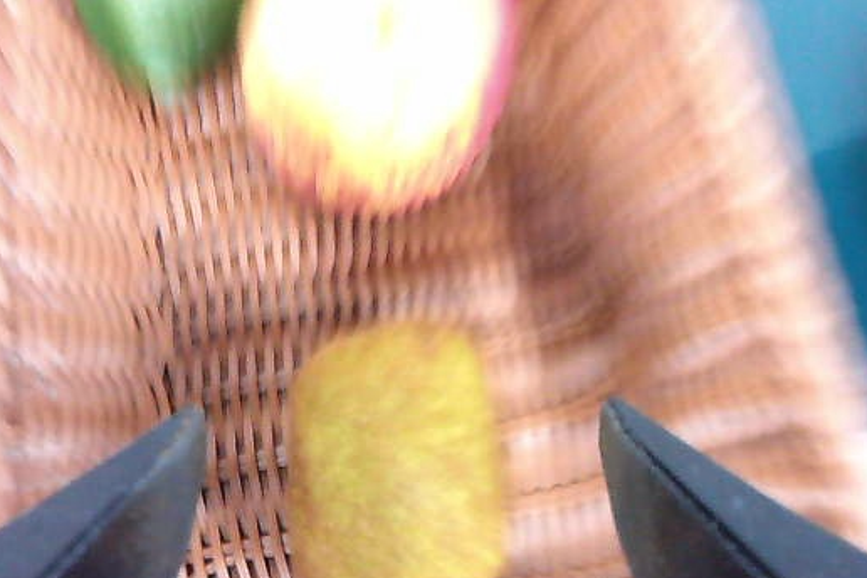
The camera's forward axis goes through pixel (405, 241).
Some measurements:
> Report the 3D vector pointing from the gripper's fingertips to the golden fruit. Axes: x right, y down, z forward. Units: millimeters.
(-3, 23, 50)
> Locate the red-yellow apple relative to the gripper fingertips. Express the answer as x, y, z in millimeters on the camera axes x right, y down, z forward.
(-8, -75, 62)
